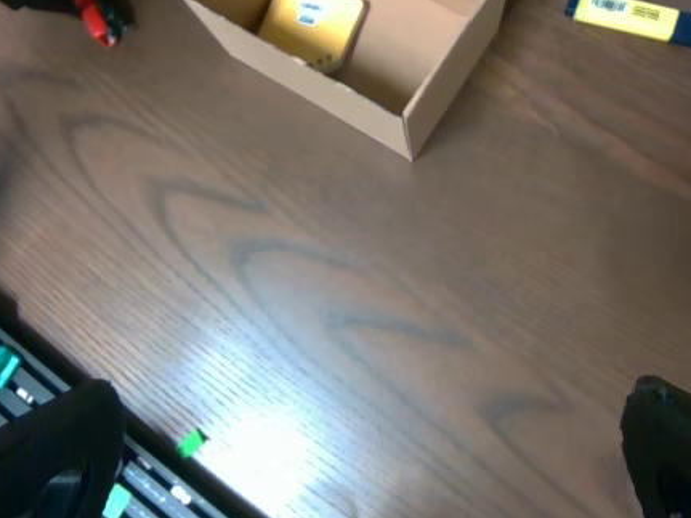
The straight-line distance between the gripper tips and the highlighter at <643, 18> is 42.8 cm.
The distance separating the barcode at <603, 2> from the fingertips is 42.6 cm.
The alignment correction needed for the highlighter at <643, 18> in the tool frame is 21.5 cm right and 5.4 cm up.
